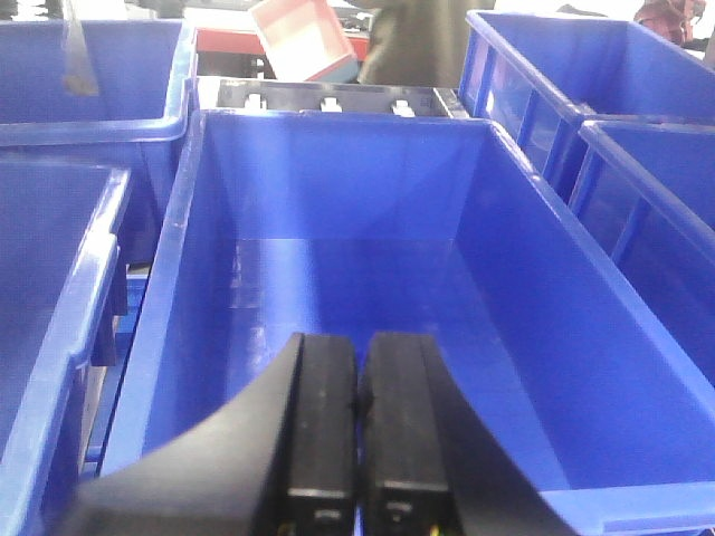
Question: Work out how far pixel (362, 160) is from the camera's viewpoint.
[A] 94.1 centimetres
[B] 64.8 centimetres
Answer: [B]

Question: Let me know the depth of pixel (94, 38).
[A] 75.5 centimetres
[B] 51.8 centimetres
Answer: [A]

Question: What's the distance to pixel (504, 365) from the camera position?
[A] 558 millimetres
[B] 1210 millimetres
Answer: [A]

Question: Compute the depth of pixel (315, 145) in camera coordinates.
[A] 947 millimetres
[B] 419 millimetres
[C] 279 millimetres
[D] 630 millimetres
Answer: [D]

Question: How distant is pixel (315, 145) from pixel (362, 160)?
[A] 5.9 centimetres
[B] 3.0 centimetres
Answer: [A]

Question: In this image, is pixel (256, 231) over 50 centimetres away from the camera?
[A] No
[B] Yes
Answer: [B]

